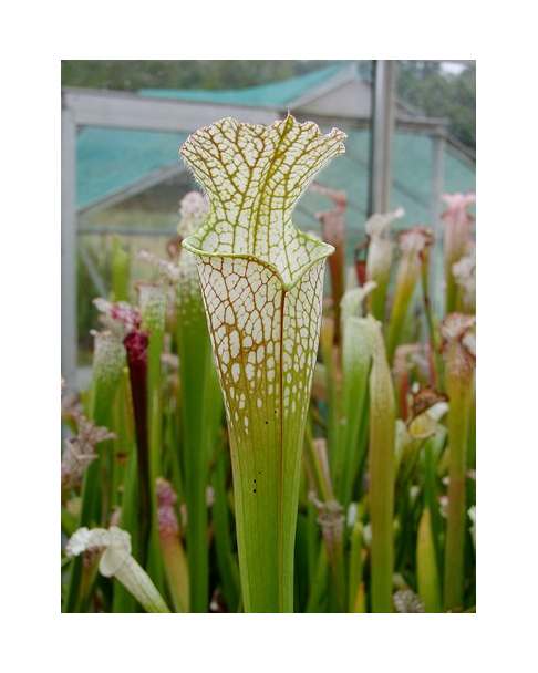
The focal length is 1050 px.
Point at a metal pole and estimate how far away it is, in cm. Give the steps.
Pixel: (70, 250)
Edges: (65, 109), (70, 392)
Span in pixels = sqrt((70 - 65)^2 + (392 - 109)^2) = 283 px
True span: about 90.0 cm
Depth = focal length * true span / span in pixels = 1050 * 90.0 / 283 = 333.9 cm
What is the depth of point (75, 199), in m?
3.39
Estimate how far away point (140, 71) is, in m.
3.45
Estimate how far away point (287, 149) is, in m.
1.72
